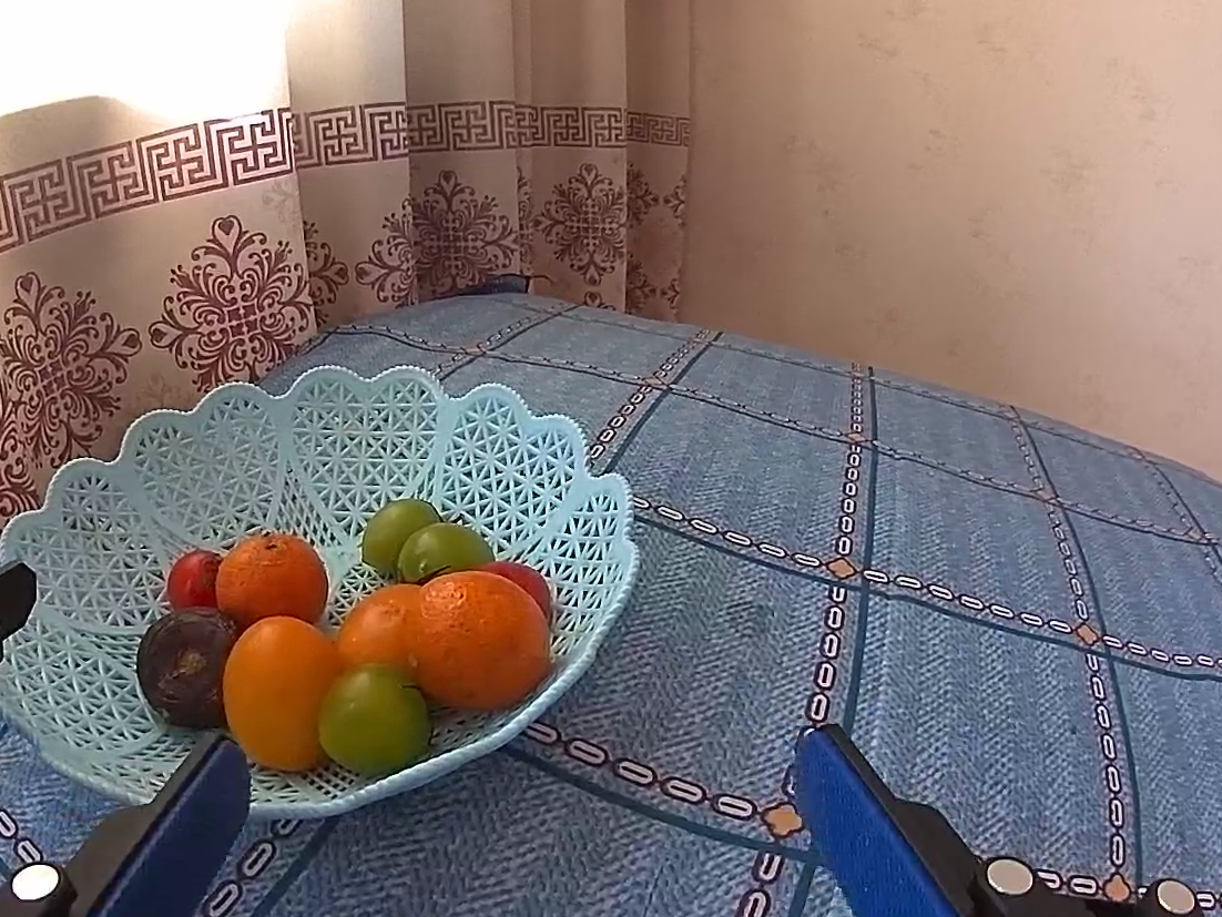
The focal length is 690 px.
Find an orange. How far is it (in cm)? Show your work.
Position in the image: (481, 628)
Endpoints: (482, 571), (482, 710)
Span in pixels = 710 - 571 = 139 px
Real span ≈ 3.5 cm
Depth = focal length × real span / span in pixels = 690 × 3.5 / 139 = 17.4 cm
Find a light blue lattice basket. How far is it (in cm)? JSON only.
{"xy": [308, 462], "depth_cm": 28.5}
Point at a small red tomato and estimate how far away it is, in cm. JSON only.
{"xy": [192, 577], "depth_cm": 22.5}
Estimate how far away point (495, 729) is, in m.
0.150
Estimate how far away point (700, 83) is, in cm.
89.0
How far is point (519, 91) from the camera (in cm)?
56.5
